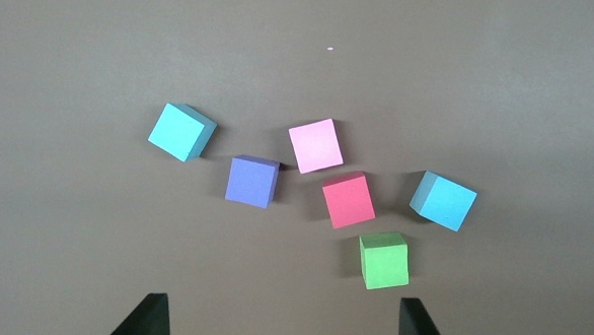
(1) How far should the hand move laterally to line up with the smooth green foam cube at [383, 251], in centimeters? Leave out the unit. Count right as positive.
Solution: 11.3
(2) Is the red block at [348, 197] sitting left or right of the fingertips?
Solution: right
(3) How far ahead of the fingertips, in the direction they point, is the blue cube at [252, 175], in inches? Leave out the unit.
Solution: 14.8
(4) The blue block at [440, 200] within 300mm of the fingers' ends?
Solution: no
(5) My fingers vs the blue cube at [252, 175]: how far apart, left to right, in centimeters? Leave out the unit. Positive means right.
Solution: -6.7
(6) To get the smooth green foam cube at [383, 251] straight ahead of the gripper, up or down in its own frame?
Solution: down
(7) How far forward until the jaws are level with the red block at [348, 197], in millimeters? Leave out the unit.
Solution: 375
